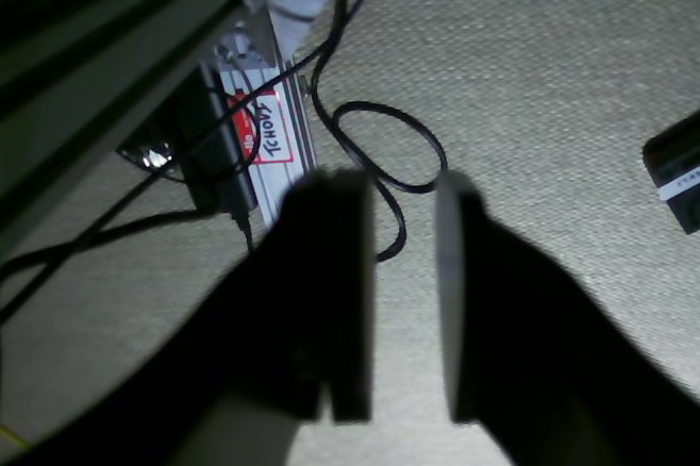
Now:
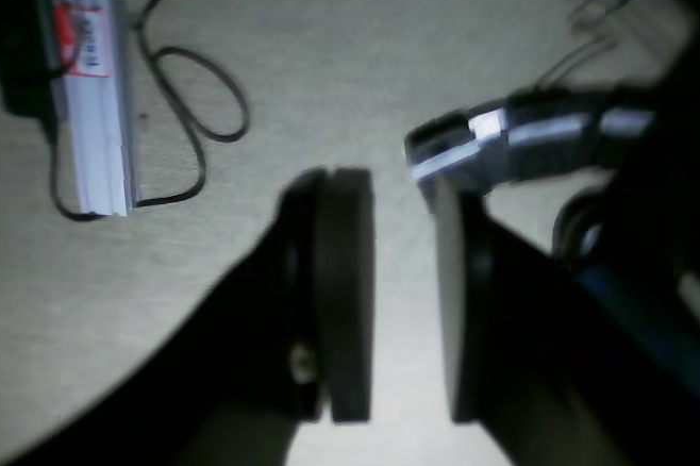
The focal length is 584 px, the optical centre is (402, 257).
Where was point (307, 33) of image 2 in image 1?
[510, 52]
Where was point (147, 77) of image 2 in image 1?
[330, 140]
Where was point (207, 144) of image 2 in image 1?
[403, 197]
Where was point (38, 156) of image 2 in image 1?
[235, 241]
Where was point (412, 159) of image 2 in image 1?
[658, 174]
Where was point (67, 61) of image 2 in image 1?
[249, 151]
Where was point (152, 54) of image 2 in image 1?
[331, 115]
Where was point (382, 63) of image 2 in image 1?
[610, 67]
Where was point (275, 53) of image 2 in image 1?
[472, 85]
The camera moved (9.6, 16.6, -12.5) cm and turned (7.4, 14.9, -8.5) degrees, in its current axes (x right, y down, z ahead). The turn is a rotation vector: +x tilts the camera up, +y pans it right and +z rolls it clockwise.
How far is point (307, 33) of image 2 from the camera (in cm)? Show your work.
In image 1: (510, 52)
Lens distortion: small
Corrected for the turn = (510, 52) rotated by (-7.4, -14.9, 8.5) degrees = (378, 143)
Shift in y = 143 - 33 = 110 px
Pixels from centre = 143 - 257 = -114 px
Depth = (focal length × move down - pixels from centre × move ahead) / shift = (584 × 16.6 - (-114) × (-12.5)) / 110 = (9694.4 - 1425) / 110 = 8269.4 / 110 = 75.2 cm
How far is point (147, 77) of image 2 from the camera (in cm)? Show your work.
In image 1: (330, 140)
Lens distortion: small
Corrected for the turn = (330, 140) rotated by (-7.4, -14.9, 8.5) degrees = (184, 191)
Shift in y = 191 - 77 = 114 px
Pixels from centre = 191 - 257 = -66 px
Depth = (focal length × move down - pixels from centre × move ahead) / shift = (584 × 16.6 - (-66) × (-12.5)) / 114 = (9694.4 - 825) / 114 = 8869.4 / 114 = 77.8 cm
